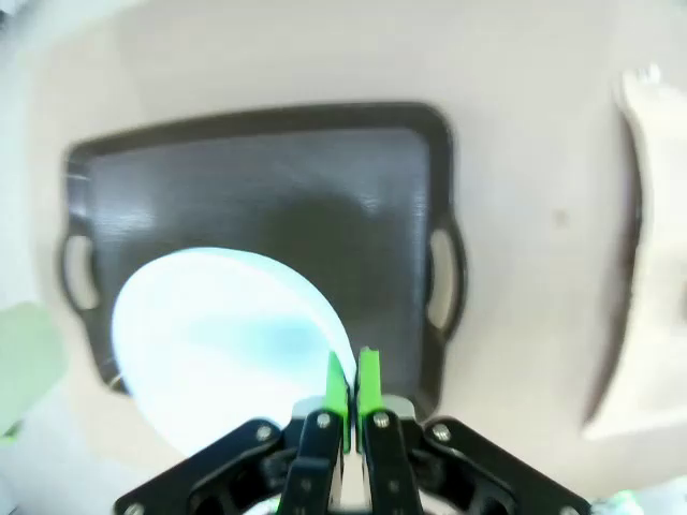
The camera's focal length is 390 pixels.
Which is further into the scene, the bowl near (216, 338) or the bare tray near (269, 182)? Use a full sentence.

Comparing how far the bowl near (216, 338) and the bare tray near (269, 182) are from the camera, the farther is the bare tray.

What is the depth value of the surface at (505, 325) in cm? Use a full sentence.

Relative to the camera, the surface at (505, 325) sits at a depth of 33.3 centimeters.

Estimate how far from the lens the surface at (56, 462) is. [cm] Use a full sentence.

The surface at (56, 462) appears at a camera distance of 51.1 centimeters.

